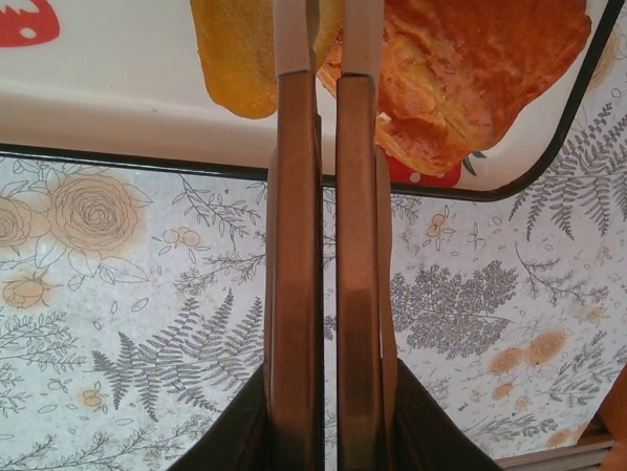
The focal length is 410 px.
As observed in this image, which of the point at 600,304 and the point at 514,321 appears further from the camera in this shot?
the point at 600,304

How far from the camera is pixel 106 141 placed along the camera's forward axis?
18.7cm

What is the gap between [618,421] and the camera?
46.4 centimetres

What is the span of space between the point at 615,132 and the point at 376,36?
0.870ft

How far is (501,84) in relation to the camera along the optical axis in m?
0.17

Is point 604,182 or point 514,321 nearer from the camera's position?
point 604,182

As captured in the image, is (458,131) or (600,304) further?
(600,304)

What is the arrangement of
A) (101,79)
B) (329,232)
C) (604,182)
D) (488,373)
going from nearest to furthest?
(101,79) → (329,232) → (604,182) → (488,373)

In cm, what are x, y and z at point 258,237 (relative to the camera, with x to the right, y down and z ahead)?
(-3.1, 0.1, 23.1)

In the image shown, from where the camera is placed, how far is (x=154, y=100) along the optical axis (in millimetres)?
185

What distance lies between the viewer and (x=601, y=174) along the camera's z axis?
280 millimetres

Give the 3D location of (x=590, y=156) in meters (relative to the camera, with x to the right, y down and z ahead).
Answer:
(0.187, -0.053, 0.271)

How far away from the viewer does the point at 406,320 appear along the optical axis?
0.29 metres

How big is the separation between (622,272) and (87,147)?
0.40 metres

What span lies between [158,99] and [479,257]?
0.734ft

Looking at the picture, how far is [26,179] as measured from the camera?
0.19 m

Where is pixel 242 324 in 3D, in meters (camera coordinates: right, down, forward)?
(-0.044, 0.056, 0.254)

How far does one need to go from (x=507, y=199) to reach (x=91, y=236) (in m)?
0.25

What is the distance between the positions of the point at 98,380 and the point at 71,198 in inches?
4.56

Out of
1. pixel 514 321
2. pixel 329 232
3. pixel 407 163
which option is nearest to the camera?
pixel 407 163

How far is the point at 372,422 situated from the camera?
71mm

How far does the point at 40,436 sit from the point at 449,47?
12.32 inches

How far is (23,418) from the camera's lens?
241mm
